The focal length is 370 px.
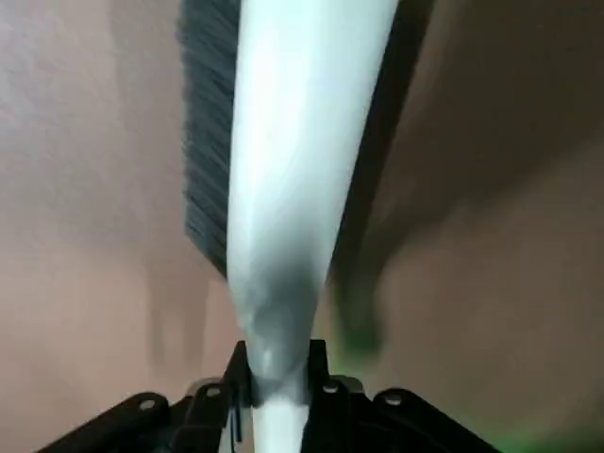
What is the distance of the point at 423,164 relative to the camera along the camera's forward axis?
164mm

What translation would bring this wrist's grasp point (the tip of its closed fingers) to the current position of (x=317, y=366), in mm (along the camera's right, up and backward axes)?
(13, 7, 31)

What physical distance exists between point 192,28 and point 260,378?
120 millimetres

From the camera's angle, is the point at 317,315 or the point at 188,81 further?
the point at 317,315

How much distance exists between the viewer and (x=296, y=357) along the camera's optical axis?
126 mm

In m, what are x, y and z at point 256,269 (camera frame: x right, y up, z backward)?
(-0.014, -0.012, -0.106)

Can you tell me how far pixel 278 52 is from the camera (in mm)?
79

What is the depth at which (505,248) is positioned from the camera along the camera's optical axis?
20.5 centimetres

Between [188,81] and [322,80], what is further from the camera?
[188,81]

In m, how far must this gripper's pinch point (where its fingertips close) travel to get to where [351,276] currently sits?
0.063

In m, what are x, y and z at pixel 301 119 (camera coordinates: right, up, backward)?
(0.000, 0.025, -0.084)

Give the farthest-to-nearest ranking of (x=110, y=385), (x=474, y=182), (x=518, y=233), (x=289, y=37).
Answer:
(x=110, y=385)
(x=518, y=233)
(x=474, y=182)
(x=289, y=37)

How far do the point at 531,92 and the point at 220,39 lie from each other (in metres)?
0.126

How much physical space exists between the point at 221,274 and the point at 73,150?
0.085 meters

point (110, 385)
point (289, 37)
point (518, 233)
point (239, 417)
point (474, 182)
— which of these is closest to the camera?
point (289, 37)

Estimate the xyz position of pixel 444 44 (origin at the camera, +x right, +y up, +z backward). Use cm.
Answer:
(5.2, 6.7, -13.3)

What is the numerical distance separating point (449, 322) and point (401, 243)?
86 millimetres

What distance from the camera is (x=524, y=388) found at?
320 millimetres

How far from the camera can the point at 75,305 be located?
18.3cm

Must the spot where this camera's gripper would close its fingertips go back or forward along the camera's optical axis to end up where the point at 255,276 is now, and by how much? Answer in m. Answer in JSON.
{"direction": "back", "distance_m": 0.048}

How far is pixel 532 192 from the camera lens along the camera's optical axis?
18.3 cm

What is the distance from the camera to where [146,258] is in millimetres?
172

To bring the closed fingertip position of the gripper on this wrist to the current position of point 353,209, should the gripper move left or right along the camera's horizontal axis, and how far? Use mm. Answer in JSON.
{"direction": "right", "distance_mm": 32}

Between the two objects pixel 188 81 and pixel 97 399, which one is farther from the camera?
pixel 97 399

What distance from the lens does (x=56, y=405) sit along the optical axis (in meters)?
0.232

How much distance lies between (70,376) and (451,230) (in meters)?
0.235
